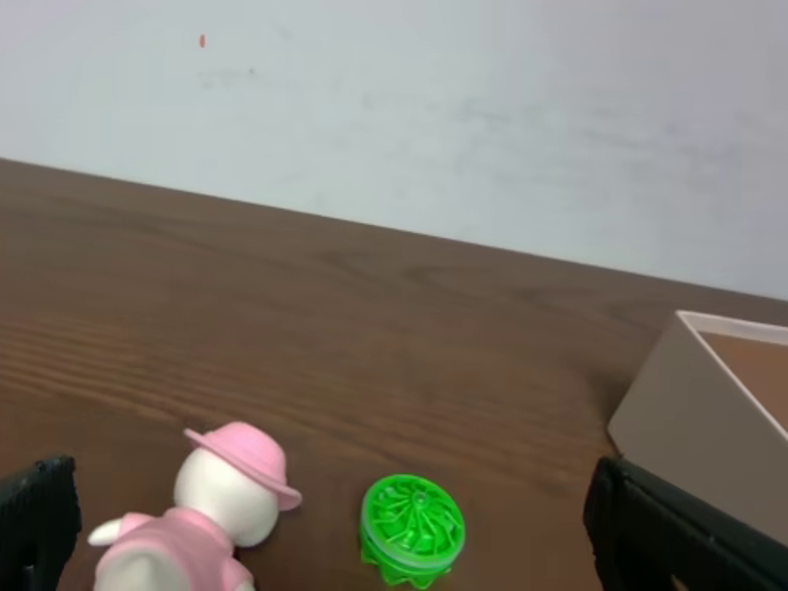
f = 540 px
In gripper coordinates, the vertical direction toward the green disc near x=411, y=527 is down.
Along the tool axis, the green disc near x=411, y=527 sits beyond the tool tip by 10.8 cm.
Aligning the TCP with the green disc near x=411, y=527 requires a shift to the right.
